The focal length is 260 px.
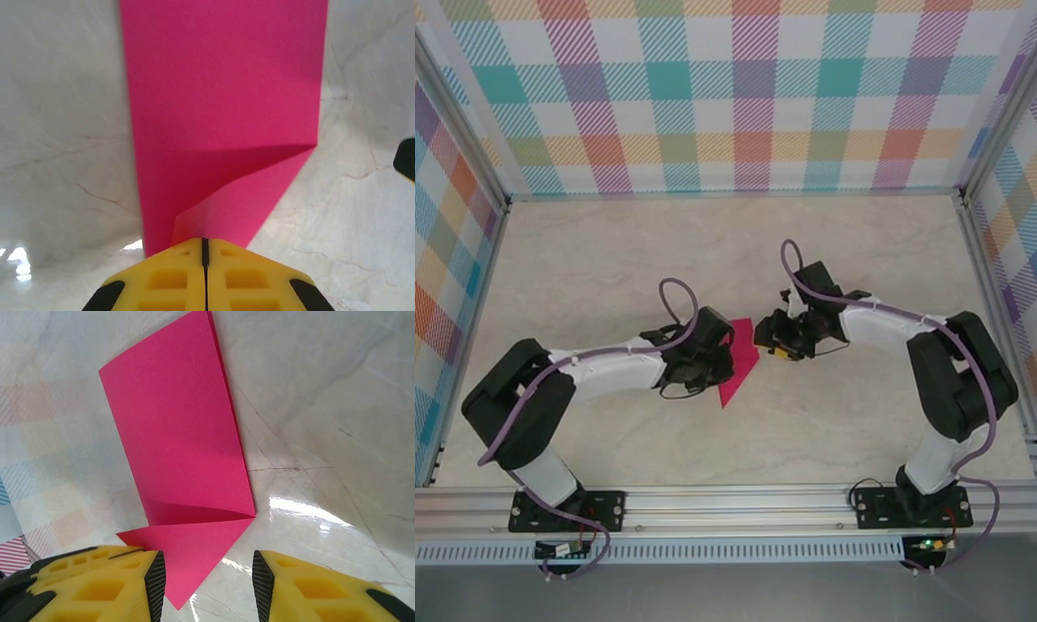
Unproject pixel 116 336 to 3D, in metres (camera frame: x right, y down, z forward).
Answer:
(-0.052, -0.077, 0.149)

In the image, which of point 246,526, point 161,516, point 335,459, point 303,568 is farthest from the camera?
point 161,516

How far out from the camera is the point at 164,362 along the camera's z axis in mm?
129

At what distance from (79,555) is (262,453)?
0.135 metres

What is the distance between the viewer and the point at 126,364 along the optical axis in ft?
0.484

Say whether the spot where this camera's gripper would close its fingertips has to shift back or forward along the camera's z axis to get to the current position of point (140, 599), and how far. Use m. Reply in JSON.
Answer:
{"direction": "back", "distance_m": 0.028}

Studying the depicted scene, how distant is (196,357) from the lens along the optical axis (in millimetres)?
115

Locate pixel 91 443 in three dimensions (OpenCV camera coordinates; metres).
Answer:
(-0.097, -0.020, 0.216)

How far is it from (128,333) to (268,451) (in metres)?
0.103

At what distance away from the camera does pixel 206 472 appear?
13.5 cm

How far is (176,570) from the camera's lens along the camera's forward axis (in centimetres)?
17.2

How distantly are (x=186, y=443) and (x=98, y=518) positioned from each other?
0.560ft

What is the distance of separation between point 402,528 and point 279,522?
1.82 inches

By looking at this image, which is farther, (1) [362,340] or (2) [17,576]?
(2) [17,576]

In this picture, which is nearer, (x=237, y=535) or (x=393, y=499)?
(x=393, y=499)

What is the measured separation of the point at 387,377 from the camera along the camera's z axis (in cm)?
7.7

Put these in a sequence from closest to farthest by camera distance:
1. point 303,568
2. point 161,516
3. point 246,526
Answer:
point 303,568 → point 246,526 → point 161,516

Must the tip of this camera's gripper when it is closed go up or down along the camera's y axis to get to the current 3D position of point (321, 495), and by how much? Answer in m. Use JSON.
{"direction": "up", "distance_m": 0.024}

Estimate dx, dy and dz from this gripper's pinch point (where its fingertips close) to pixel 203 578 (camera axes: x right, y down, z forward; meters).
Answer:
(-0.002, 0.038, 0.074)

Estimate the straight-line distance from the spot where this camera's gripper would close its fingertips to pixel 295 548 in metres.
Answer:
0.048

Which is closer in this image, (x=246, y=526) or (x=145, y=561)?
(x=145, y=561)

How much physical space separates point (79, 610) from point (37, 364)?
0.251 m

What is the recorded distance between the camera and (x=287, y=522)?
0.116 meters

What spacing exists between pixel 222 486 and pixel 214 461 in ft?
0.045

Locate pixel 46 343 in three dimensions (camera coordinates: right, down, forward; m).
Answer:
(-0.130, -0.102, 0.208)

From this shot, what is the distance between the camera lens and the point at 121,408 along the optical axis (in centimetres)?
16.4

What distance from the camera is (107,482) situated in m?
0.220
